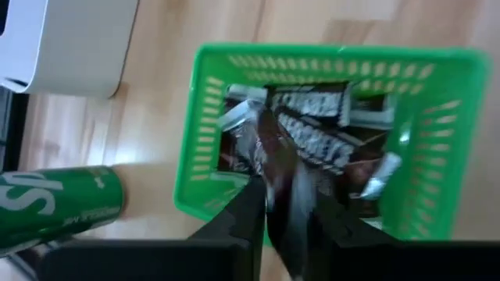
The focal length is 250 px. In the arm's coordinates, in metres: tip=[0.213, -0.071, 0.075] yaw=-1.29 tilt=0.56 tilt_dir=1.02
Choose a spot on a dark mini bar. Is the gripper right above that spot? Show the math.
Dark mini bar: at (275, 159)
Going straight down, the gripper lands at: (311, 173)
Offset right in the picture ≈ 0.006 m (measured in the arm's xy plane; from this camera angle, the point appears left of the landing spot)
Offset up in the picture ≈ 0.012 m
Picture right, in the arm's axes = (cos(yaw), sin(yaw)) = (cos(-1.29), sin(-1.29)) = (0.277, -0.961)
Picture up, in the arm's axes = (-sin(yaw), cos(yaw)) = (0.961, 0.277)
Move = offset right × picture right + offset up × picture up = 0.006 × (0.277, -0.961) + 0.012 × (0.961, 0.277) = (0.013, -0.002) m
Target = tip + move = (0.213, -0.071) + (0.013, -0.002) = (0.226, -0.073) m
Length of the move = √(0.013² + (-0.002)²) = 0.013 m
Lined up (within 0.02 m)? 0.013 < 0.02, so yes
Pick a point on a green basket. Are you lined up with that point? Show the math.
Green basket: at (211, 140)
Going straight down, the gripper lands at: (311, 173)
Offset right in the picture ≈ -0.067 m
Offset up in the picture ≈ 0.024 m
Picture right, in the arm's axes = (cos(yaw), sin(yaw)) = (cos(-1.29), sin(-1.29)) = (0.277, -0.961)
Picture up, in the arm's axes = (-sin(yaw), cos(yaw)) = (0.961, 0.277)
Move = offset right × picture right + offset up × picture up = -0.067 × (0.277, -0.961) + 0.024 × (0.961, 0.277) = (0.005, 0.071) m
Target = tip + move = (0.213, -0.071) + (0.005, 0.071) = (0.218, 0.000) m
Length of the move = √(0.005² + 0.071²) = 0.071 m
Lined up (within 0.02 m)? 0.071 ≥ 0.02, so no
